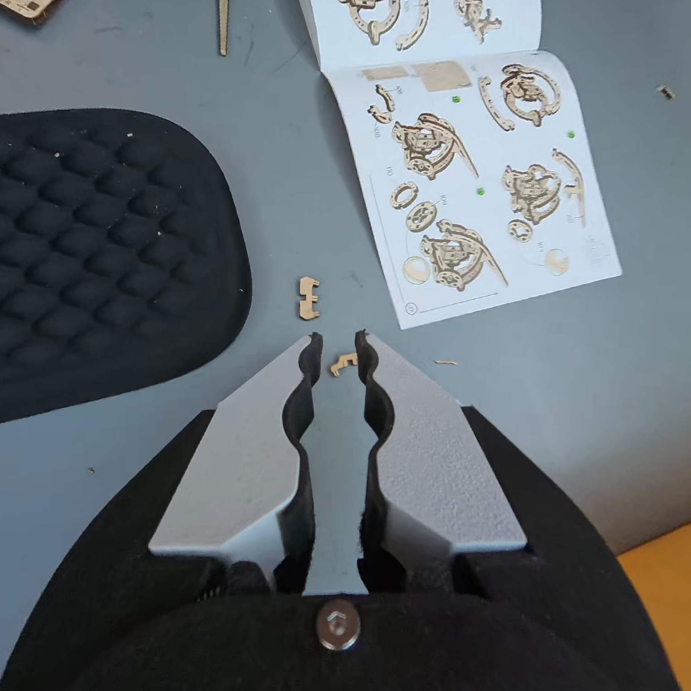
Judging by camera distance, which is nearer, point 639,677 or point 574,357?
point 639,677

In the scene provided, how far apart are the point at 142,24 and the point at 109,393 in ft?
0.627

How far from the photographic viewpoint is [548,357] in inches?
7.84

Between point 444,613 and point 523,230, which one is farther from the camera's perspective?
point 523,230

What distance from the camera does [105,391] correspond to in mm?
154

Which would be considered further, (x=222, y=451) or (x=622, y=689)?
(x=222, y=451)

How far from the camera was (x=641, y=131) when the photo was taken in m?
0.245

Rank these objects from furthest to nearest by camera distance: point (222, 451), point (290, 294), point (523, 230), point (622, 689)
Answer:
1. point (523, 230)
2. point (290, 294)
3. point (222, 451)
4. point (622, 689)

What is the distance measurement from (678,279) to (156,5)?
331 mm

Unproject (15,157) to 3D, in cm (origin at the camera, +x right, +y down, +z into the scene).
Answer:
(-13.7, -7.7, 15.7)

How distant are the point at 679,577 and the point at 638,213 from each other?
0.199 metres

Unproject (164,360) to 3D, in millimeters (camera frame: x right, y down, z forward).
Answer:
(-76, 7, 154)

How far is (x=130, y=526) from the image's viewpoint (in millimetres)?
65

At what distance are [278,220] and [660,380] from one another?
229 mm

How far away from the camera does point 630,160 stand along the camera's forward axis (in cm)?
23.8

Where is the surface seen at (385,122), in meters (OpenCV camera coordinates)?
(0.020, -0.116, 0.201)

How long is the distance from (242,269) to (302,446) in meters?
0.086

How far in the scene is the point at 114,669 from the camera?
0.141 ft

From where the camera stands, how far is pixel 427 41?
0.223 meters

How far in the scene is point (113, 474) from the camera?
0.152 metres

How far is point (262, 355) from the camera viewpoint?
0.174 meters

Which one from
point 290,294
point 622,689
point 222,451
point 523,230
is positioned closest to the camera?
point 622,689

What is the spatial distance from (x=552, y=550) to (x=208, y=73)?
25.0cm
